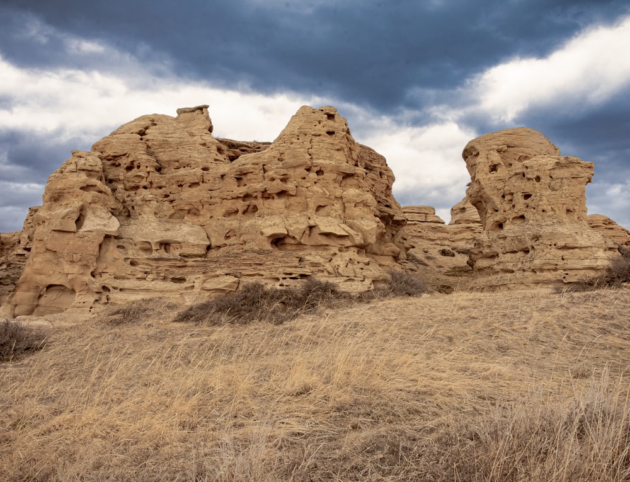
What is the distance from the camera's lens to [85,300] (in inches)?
596

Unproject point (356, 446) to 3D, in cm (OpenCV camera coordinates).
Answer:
(42, 205, 420)

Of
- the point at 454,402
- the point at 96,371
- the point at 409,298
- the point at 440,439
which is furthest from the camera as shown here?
the point at 409,298

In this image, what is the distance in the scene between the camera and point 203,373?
6.92 metres

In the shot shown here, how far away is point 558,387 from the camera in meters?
5.82

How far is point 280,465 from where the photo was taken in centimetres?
388

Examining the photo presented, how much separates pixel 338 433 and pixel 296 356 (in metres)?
3.40

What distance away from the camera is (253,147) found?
22.8 meters

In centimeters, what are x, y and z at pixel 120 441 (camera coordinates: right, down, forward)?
(-219, 225, 471)

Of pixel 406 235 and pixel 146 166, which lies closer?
pixel 146 166

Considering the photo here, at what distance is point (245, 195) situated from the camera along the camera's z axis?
683 inches

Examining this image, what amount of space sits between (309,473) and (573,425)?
255 cm

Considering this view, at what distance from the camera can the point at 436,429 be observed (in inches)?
178

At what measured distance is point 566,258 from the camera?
1648cm

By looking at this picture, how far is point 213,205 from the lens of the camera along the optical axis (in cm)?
1802

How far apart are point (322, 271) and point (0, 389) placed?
33.1 feet

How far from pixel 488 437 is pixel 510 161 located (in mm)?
19373

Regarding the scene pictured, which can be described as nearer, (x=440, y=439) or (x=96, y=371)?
(x=440, y=439)

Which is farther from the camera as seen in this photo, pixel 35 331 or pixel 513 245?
pixel 513 245

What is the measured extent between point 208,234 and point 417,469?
1517 cm

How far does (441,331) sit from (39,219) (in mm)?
15386

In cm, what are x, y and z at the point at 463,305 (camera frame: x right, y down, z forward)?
(426, 186, 1208)

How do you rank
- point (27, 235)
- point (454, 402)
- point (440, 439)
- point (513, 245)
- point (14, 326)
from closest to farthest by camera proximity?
point (440, 439), point (454, 402), point (14, 326), point (513, 245), point (27, 235)
